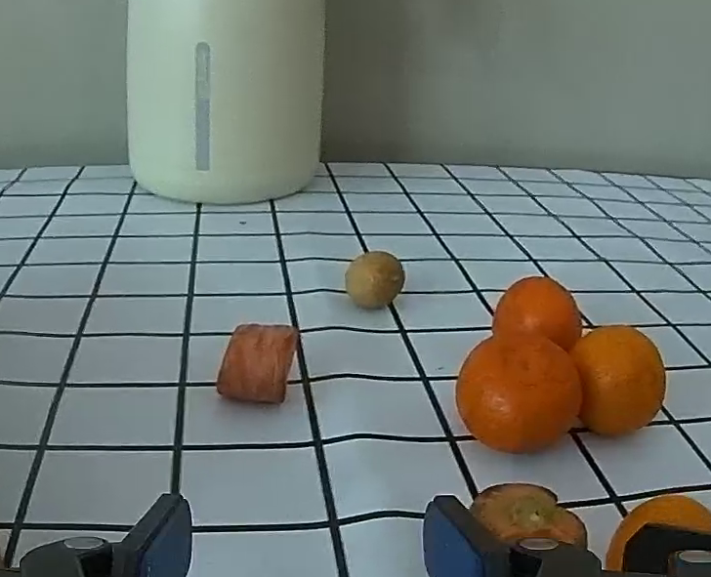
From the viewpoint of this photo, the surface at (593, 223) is 0.480 m away.
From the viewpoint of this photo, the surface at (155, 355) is 0.284 m away.
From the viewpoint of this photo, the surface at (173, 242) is 0.396 m away.
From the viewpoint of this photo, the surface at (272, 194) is 0.467 m away.
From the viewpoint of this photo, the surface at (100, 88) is 0.541 m away.
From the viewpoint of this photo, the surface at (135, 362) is 0.279 m away.
